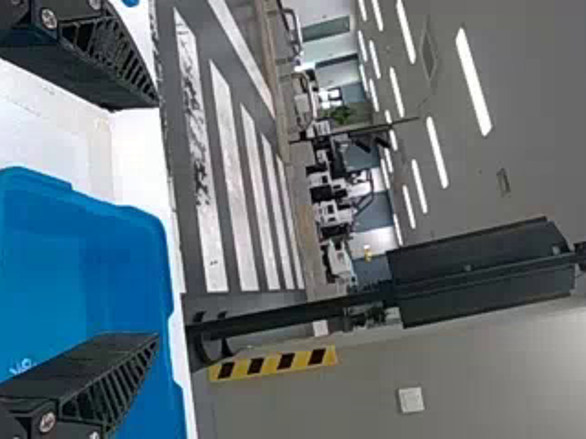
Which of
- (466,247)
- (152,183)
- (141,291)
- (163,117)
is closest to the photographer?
(141,291)

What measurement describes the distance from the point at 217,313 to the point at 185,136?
1278mm

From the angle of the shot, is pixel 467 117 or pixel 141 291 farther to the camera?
pixel 467 117

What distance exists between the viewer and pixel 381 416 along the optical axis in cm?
221.1

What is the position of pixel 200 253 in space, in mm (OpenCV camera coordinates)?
(-627, 230, 2728)

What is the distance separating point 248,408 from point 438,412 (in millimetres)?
1086

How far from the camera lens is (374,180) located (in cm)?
799.6

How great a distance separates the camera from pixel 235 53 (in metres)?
4.998

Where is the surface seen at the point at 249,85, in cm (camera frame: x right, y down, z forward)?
(-59.8, -188.1, 555.6)

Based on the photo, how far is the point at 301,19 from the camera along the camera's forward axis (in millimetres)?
6939

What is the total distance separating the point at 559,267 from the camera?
150.3 cm

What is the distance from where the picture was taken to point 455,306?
5.420 ft

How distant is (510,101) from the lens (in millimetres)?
3707

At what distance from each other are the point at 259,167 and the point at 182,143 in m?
2.251

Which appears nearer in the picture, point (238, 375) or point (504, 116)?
point (238, 375)

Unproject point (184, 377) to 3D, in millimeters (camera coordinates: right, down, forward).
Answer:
(-170, 248, 626)

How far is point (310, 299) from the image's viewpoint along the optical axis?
696.4cm

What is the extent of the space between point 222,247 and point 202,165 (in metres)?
0.659

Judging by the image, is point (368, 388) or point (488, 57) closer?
point (368, 388)

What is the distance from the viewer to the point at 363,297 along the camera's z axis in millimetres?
1621

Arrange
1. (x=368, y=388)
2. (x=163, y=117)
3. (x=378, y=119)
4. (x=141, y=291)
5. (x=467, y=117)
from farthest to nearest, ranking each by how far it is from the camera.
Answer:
(x=378, y=119) > (x=467, y=117) > (x=163, y=117) > (x=368, y=388) > (x=141, y=291)

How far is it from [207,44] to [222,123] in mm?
820

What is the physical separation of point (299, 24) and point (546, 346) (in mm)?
6530
